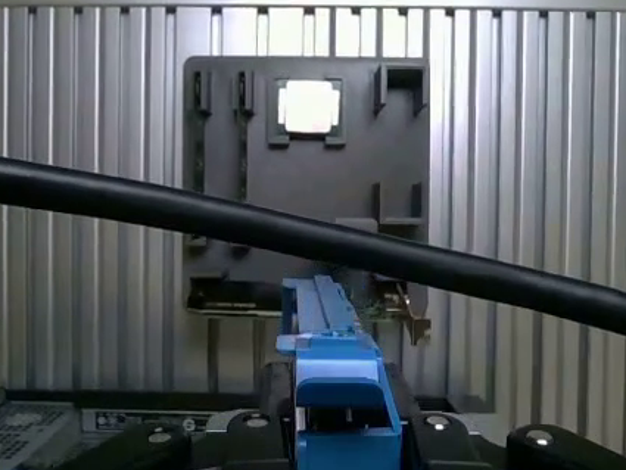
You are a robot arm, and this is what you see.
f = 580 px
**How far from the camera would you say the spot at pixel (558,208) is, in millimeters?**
502mm

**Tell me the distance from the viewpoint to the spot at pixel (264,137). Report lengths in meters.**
0.483m

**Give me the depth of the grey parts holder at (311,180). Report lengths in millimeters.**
486mm

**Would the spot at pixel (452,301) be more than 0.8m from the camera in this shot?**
No

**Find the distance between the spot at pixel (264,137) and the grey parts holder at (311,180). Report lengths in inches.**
2.1in

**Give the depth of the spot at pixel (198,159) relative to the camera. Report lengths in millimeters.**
472mm

